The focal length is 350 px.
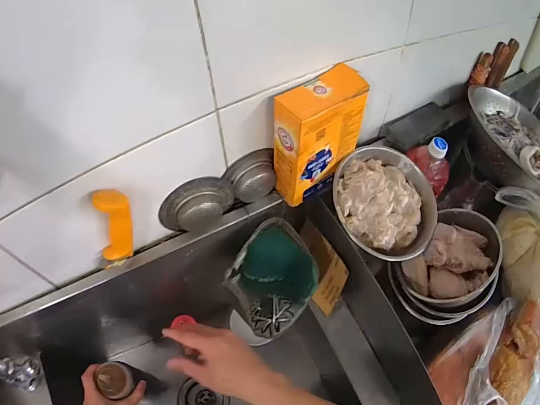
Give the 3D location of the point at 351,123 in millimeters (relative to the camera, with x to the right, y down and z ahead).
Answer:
(109, -102, 444)

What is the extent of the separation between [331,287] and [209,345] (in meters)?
0.255

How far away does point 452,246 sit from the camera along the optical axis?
45.4 cm

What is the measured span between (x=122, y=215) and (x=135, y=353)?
1.577 ft

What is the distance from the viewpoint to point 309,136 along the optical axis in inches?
15.79

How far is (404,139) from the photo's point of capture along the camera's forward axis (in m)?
0.554

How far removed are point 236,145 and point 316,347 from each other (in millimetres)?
535

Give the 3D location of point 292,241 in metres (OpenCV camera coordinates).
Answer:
(0.034, 0.058, 0.523)

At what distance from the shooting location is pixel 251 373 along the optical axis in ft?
1.209

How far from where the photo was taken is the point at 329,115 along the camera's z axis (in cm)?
39.9

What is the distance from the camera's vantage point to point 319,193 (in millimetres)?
531

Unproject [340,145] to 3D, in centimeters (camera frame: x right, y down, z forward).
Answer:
(9.8, -7.7, 46.9)

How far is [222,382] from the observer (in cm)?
36.2

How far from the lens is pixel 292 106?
38.5 centimetres

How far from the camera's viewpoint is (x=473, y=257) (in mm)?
445
